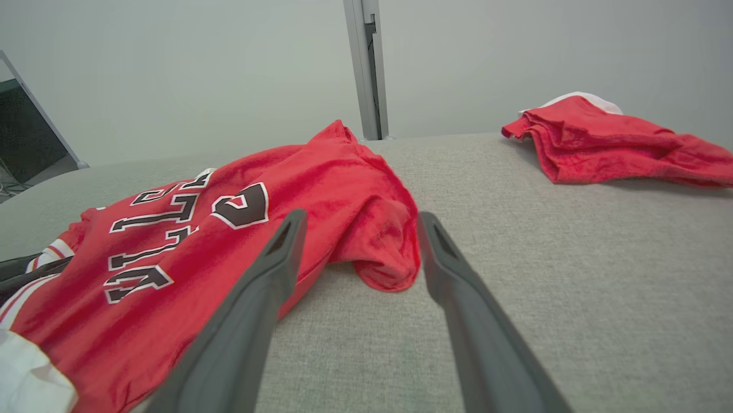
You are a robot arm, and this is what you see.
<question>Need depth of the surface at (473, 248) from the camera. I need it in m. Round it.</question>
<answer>0.20 m</answer>
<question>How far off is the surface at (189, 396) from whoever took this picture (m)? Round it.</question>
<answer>0.05 m</answer>
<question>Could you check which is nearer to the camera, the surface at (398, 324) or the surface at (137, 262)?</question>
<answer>the surface at (398, 324)</answer>
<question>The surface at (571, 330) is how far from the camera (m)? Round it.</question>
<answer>0.15 m</answer>
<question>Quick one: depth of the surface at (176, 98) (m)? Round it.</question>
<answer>0.71 m</answer>
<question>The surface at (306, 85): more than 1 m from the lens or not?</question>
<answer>no</answer>
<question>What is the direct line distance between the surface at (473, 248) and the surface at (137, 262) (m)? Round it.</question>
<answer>0.25 m</answer>
